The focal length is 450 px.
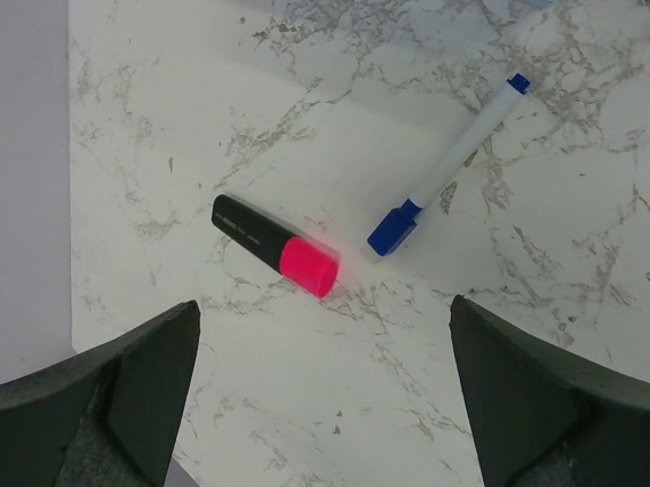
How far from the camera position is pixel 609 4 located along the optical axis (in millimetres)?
165

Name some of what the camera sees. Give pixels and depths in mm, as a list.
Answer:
- pink highlighter (275, 245): 275 mm

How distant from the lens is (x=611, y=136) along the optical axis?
172mm

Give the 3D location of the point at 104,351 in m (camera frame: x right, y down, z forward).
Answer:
(-0.050, 0.024, 0.100)

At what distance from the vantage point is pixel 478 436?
4.75 inches

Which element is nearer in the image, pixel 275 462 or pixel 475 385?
pixel 475 385

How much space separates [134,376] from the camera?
0.099 m

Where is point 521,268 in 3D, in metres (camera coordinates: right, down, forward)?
(0.089, 0.011, 0.202)

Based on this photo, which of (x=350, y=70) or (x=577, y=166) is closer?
(x=577, y=166)

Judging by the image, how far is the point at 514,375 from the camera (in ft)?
0.317

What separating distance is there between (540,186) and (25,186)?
459mm

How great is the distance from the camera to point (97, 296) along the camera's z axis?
0.479 m

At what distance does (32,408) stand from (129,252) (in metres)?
0.377

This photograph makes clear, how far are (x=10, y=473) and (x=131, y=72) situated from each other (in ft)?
1.196

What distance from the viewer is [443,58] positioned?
20.7 centimetres

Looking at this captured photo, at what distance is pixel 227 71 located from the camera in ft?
0.971

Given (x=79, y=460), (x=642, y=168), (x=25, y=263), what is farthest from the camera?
(x=25, y=263)

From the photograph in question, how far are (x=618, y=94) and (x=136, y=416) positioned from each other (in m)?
0.193
